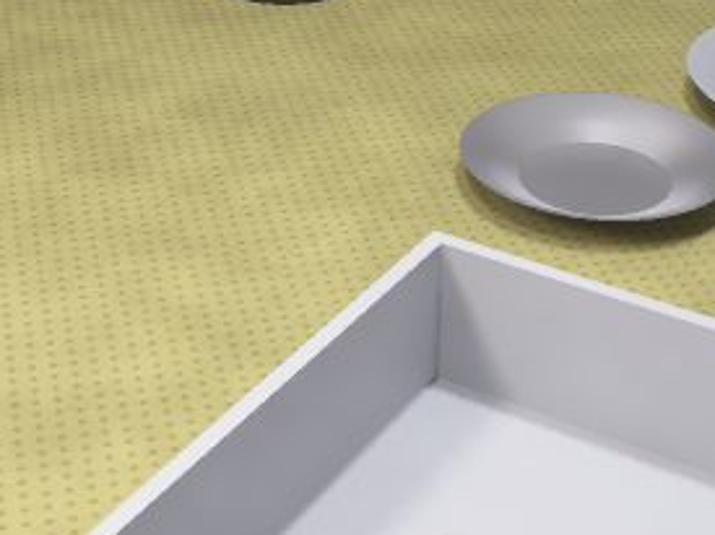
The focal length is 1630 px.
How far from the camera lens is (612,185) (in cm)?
91.4

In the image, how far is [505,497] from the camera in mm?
681

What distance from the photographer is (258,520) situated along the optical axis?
64.0cm

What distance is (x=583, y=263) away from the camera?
850 mm

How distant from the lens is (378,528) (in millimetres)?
663
